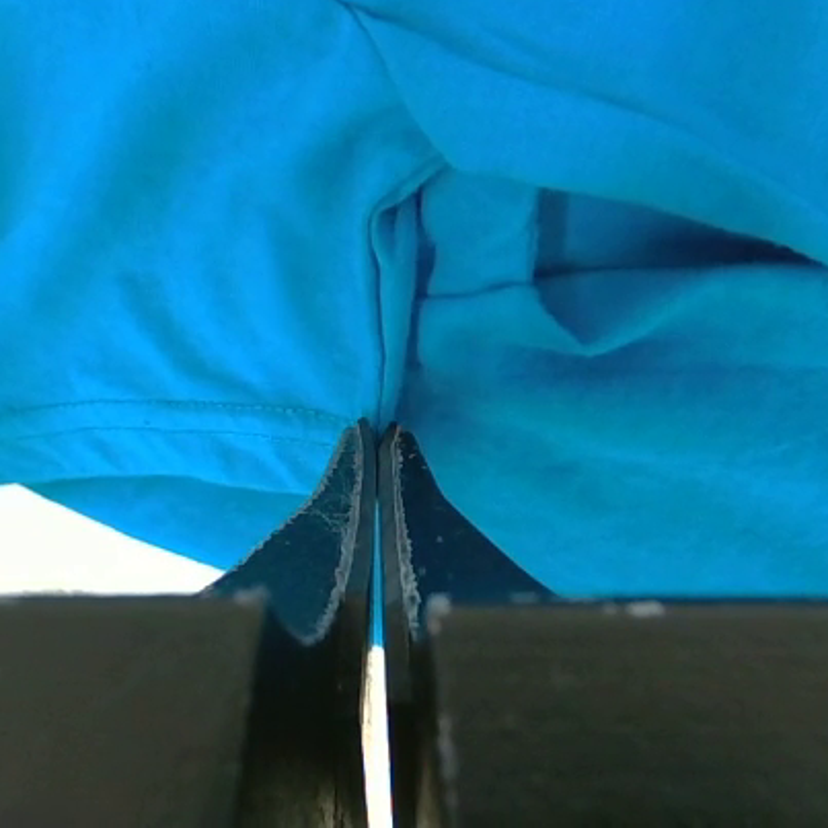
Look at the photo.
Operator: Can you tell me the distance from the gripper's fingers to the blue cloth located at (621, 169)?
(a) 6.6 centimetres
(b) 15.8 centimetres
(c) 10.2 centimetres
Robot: a
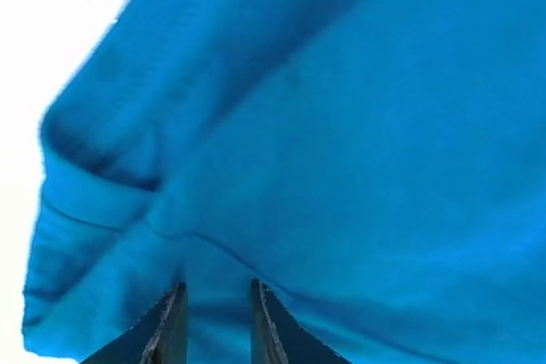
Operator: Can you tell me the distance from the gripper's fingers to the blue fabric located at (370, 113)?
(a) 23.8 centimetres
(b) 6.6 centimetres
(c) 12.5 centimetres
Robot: b
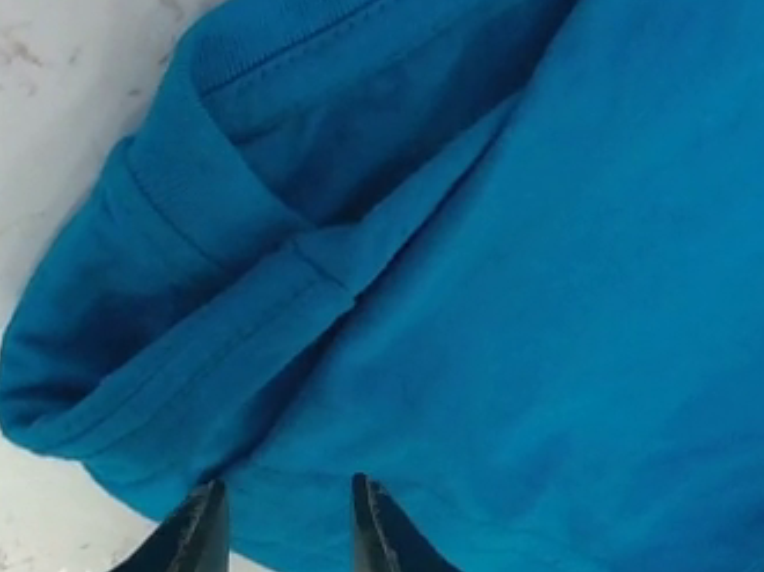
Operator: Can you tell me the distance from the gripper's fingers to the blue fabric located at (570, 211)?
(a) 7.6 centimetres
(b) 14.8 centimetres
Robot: a
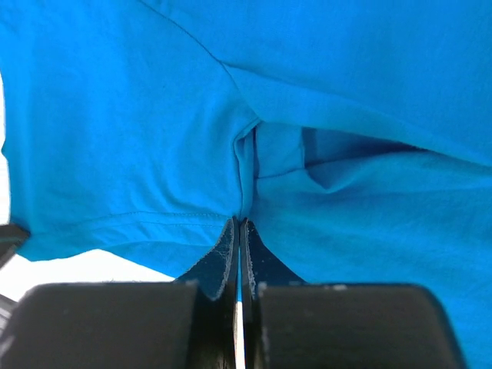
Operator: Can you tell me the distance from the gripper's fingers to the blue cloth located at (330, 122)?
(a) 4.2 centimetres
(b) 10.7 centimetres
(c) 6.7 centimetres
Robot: c
